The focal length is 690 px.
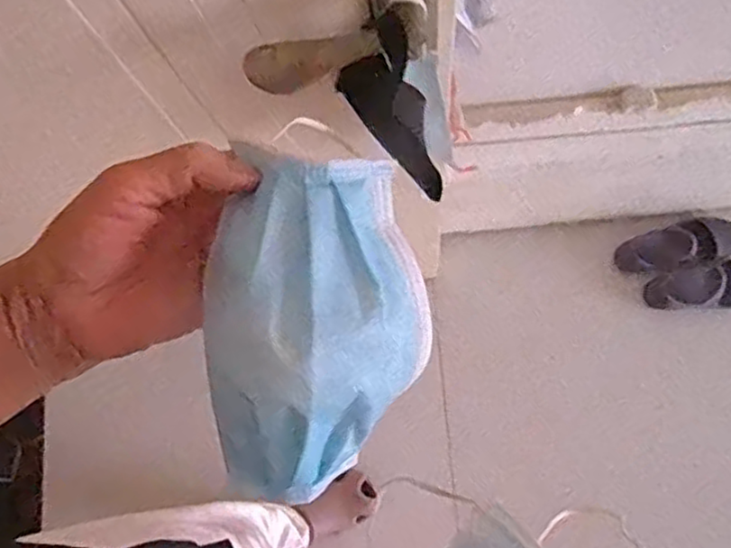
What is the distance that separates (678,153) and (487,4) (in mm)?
596

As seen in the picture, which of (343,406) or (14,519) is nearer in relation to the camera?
(343,406)

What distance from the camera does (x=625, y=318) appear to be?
135.3 centimetres

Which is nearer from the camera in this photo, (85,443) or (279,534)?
(279,534)

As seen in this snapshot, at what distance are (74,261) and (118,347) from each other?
0.043 m

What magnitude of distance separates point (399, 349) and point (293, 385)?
5.1 centimetres

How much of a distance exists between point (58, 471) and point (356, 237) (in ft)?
3.687

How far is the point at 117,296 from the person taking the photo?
0.305m

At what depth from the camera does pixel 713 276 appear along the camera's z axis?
4.162 ft

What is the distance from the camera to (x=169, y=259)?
309 millimetres

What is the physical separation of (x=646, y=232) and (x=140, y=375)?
39.17 inches

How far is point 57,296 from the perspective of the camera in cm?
30.2

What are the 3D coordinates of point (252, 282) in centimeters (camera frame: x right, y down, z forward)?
(-4.6, 0.4, 28.5)

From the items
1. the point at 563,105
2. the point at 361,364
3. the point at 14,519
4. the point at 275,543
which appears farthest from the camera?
the point at 275,543

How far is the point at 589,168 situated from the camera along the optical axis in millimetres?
1102

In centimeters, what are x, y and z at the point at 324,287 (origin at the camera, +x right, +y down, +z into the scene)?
(-1.7, 0.6, 28.2)

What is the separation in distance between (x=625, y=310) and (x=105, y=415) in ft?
3.281

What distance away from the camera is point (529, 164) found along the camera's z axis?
1.064 m

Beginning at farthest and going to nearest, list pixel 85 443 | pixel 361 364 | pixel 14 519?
pixel 85 443
pixel 14 519
pixel 361 364

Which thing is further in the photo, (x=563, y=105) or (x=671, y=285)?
(x=671, y=285)

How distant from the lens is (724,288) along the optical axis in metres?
1.254

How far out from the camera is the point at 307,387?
27.7 centimetres

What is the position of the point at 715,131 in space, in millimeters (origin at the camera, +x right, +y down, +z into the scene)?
(548, -224, 1052)
